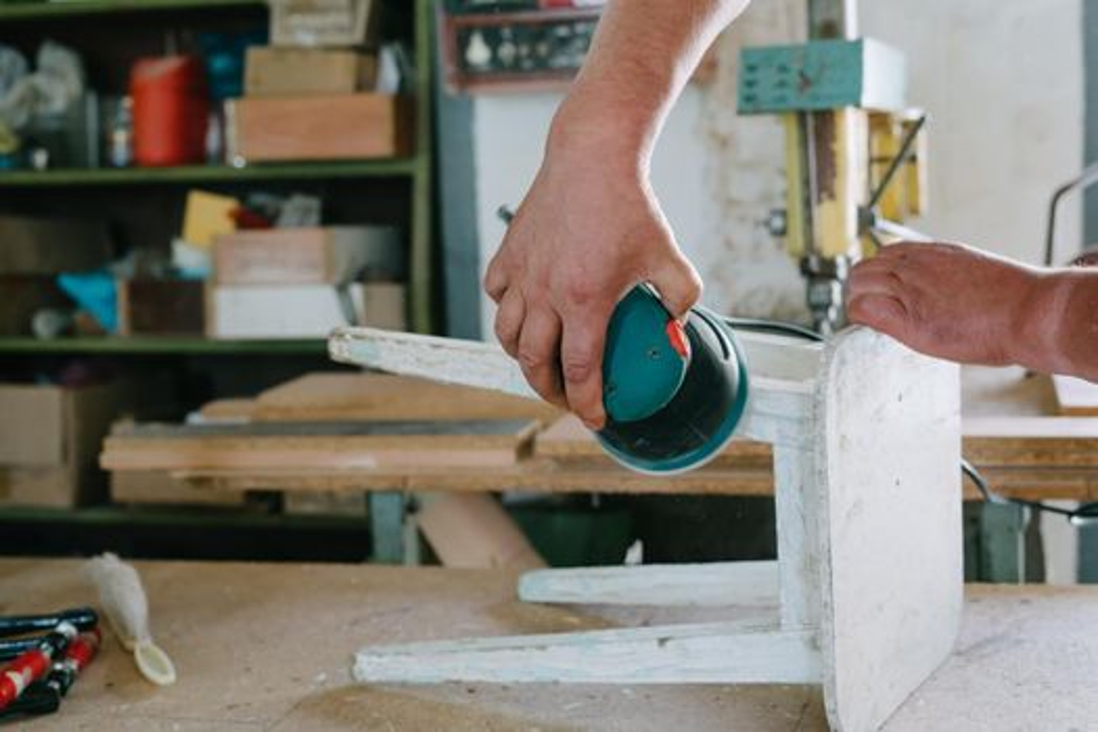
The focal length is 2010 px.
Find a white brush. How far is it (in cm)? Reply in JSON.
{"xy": [130, 615], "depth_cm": 170.2}
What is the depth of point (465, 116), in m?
3.109
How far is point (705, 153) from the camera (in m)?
2.995
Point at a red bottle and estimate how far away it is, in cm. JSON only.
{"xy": [170, 109], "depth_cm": 322.9}
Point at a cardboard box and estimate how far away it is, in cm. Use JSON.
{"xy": [285, 310], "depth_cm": 309.4}
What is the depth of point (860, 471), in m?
1.454
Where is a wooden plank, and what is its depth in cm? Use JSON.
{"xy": [490, 479], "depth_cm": 208.4}
